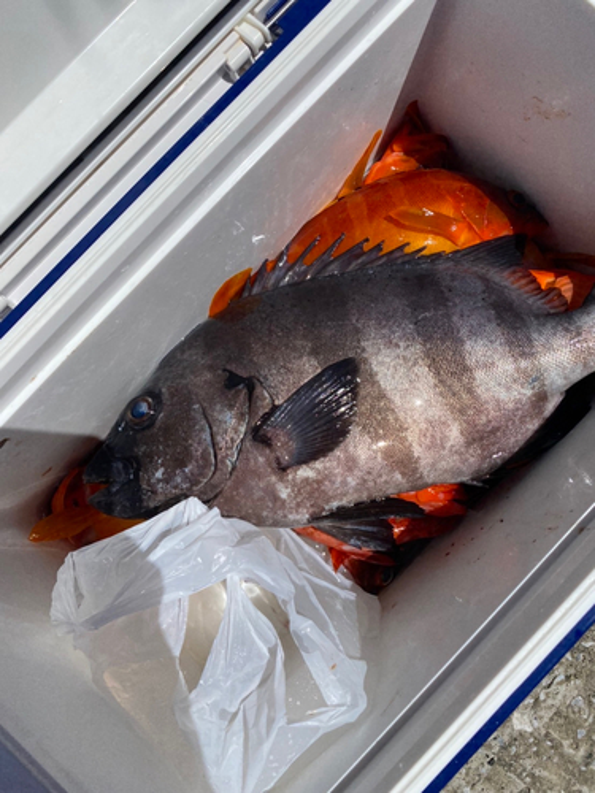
Along the viewing direction, how far away is the plastic latch located at (246, 45) (centimeters)? Spell it out. -> Seventy-two centimetres
Tell me how far it is between point (23, 68) and the plastic latch located at (246, 45). (in centimeters) Spell it out. -> Eighteen centimetres
Point (329, 419) — depth (centimeters)? Spell it out. -> Eighty-four centimetres
depth of point (23, 68)
(in centimeters) Spell it out. -> Seventy centimetres
